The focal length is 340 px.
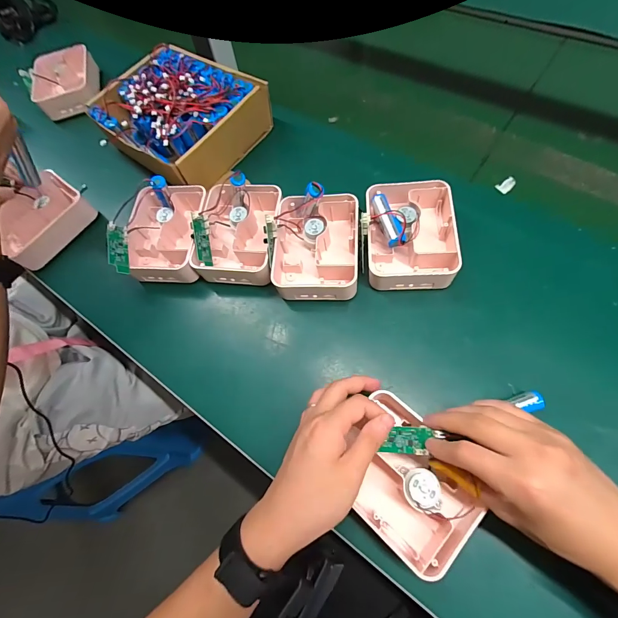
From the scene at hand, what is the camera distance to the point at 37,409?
52.2cm

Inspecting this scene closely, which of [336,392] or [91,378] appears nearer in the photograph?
[336,392]

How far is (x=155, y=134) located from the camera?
18.40 inches

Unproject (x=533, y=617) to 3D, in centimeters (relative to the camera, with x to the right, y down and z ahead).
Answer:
(18.9, 26.0, 28.4)

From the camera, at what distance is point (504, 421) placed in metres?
0.25

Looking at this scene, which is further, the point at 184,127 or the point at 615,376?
the point at 184,127

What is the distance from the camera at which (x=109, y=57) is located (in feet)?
2.86

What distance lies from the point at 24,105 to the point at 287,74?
0.48 meters

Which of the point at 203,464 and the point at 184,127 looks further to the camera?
the point at 203,464

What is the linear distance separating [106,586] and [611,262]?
1.32 meters

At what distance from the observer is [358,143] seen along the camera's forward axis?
515 mm

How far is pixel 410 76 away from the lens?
1.922 ft

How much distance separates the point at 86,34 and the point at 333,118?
0.73 metres

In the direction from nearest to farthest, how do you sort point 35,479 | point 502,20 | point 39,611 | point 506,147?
point 506,147
point 35,479
point 502,20
point 39,611

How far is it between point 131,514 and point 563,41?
4.771ft

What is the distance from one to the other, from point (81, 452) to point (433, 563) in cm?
57.7

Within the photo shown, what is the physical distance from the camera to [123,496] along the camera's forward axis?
0.93m

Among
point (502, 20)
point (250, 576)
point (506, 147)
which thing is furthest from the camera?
point (502, 20)

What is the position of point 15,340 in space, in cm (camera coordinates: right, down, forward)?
(-51.4, 5.6, 58.9)

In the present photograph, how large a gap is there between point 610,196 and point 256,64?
1.942ft

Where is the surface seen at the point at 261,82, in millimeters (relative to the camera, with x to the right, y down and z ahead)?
(-67, -317, 473)

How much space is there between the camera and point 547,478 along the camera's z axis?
8.64 inches

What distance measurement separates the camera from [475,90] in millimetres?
548
